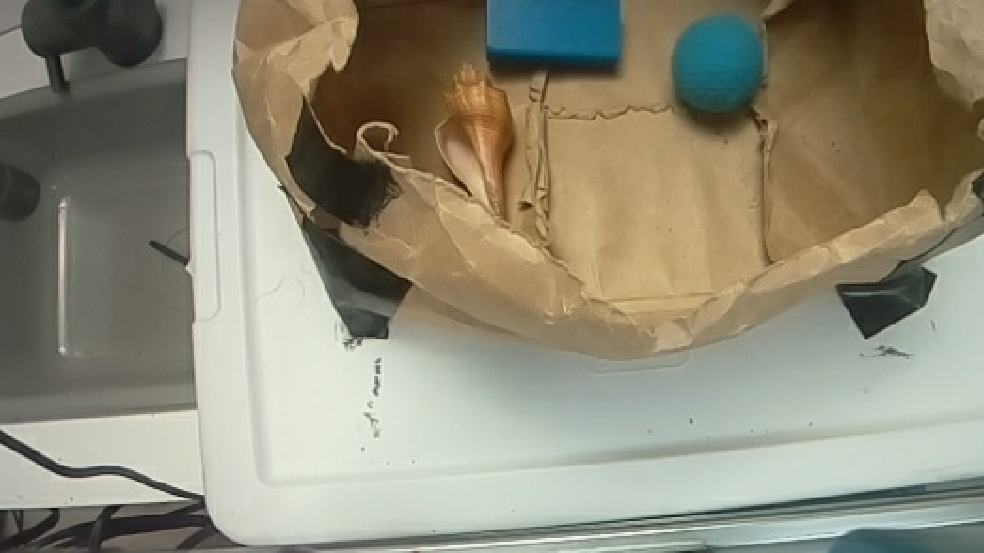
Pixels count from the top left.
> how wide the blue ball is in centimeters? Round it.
4 centimeters
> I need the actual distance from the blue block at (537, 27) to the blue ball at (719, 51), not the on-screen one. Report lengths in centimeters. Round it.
8 centimeters
